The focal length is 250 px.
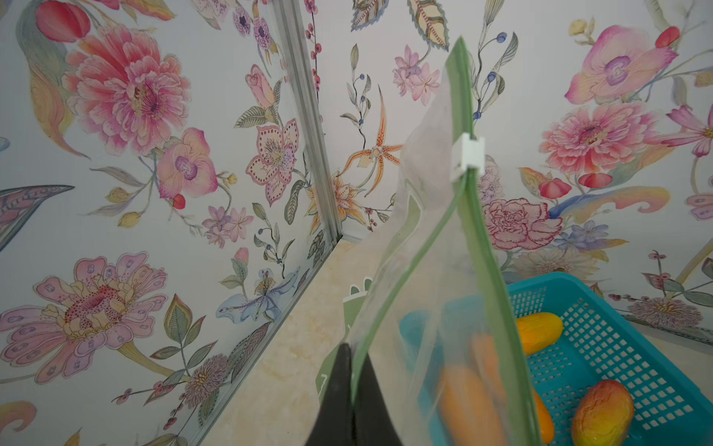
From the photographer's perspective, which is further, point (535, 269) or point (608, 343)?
point (535, 269)

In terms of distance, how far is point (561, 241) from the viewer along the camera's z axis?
0.481 m

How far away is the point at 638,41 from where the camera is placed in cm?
29.4

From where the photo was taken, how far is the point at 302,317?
0.580 m

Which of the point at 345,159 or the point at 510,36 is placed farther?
the point at 345,159

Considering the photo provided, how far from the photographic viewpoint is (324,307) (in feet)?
1.937

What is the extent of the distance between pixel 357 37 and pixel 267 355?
1.964 feet

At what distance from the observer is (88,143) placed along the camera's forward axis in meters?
0.275

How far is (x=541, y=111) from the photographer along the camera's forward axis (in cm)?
37.4

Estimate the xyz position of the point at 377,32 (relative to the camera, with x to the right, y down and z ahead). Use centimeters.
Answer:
(4.1, -28.3, 40.9)

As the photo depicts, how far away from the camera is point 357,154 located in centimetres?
57.8

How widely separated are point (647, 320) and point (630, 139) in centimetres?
38.3

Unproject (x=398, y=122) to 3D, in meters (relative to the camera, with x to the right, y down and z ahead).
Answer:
(0.088, -0.173, 0.486)

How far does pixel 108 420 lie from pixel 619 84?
809mm

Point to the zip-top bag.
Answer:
(443, 270)

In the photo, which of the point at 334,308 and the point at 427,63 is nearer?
the point at 427,63

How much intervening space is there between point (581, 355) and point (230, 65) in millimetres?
759

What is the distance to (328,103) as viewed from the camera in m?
0.533
